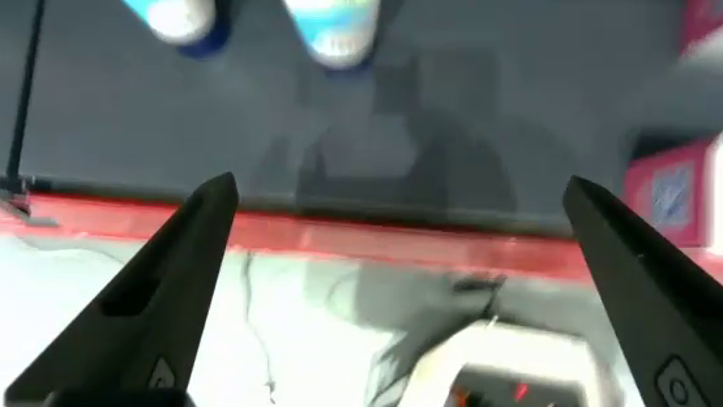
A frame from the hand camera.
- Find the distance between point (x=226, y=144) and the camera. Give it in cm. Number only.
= 22.3
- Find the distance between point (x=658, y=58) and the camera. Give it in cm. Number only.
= 21.6
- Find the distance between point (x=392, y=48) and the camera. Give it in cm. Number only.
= 22.5
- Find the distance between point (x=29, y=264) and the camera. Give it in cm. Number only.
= 112.5
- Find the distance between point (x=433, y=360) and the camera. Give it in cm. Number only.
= 87.9
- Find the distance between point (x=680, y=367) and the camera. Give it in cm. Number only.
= 7.6
